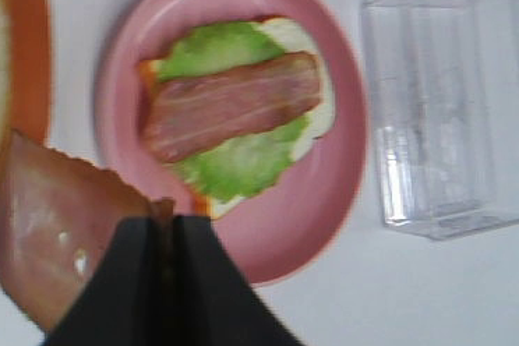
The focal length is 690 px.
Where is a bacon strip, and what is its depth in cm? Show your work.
Location: (197, 112)
Edge pixels: (220, 72), (241, 134)
Apparent size = √((241 - 220)² + (134 - 72)²) = 65 px
Real size ≈ 4.1 cm
Distance = focal length · real size / apparent size = 690 · 4.1 / 65 = 43.5 cm
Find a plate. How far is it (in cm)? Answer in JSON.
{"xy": [271, 235], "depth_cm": 46.3}
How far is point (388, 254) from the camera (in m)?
0.529
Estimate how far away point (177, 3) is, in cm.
44.8
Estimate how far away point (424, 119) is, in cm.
56.3
